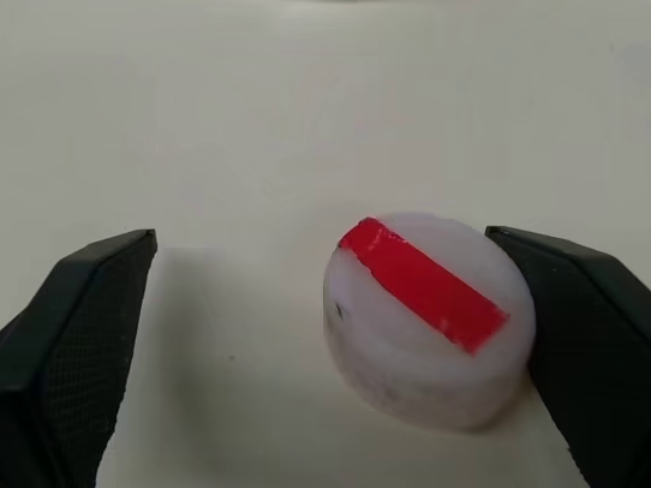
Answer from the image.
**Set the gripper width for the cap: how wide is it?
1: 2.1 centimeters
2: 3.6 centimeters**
2

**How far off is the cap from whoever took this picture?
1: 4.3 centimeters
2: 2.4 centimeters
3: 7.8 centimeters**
3

